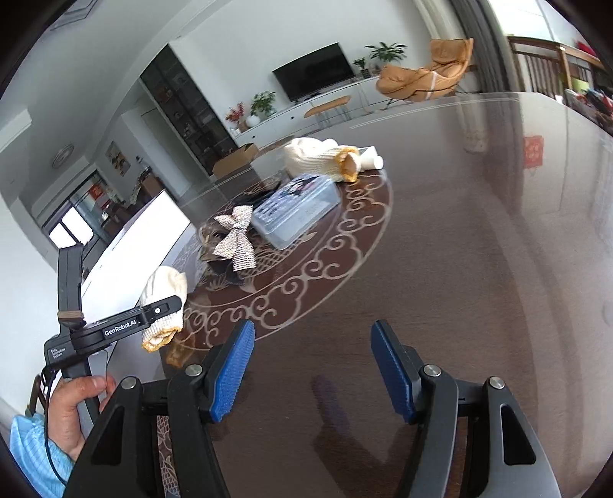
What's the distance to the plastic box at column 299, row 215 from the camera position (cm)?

23.9 cm

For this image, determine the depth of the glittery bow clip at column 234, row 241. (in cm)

22.3 cm

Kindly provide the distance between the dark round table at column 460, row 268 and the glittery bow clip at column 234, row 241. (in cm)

19.8 cm

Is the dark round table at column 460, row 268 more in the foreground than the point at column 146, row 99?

yes

